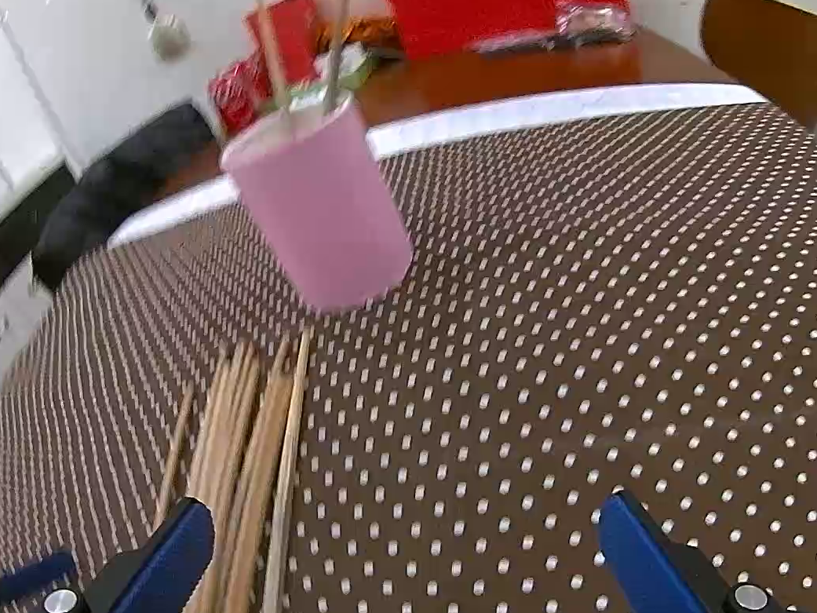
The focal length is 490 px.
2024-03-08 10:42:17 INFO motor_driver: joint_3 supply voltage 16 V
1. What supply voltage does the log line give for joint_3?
The log line gives a supply voltage of 16 V for joint_3.
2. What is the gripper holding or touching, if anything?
The gripper does not appear to be holding anything.
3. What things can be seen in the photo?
There is a pink cup with sticks in it, a group of thin wooden sticks, a brown cloth with white dots, some red items in the background and the blue and black gripper fingers.
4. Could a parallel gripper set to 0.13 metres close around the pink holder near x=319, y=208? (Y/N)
Y
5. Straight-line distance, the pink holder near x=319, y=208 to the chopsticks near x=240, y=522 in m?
0.162 metres
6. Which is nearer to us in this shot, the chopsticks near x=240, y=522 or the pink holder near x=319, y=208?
the chopsticks
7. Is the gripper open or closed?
It is open.
